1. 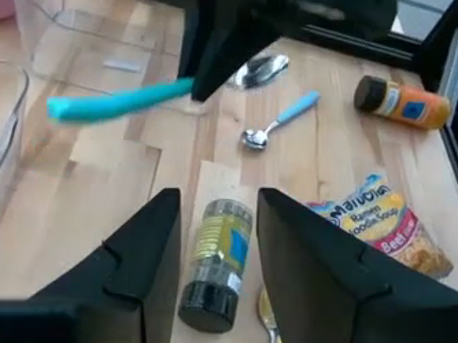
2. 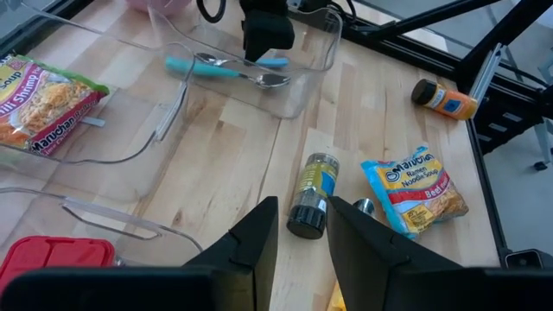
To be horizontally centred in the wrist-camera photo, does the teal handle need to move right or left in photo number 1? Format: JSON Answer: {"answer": "left"}
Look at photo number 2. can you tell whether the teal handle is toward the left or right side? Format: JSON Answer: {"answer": "left"}
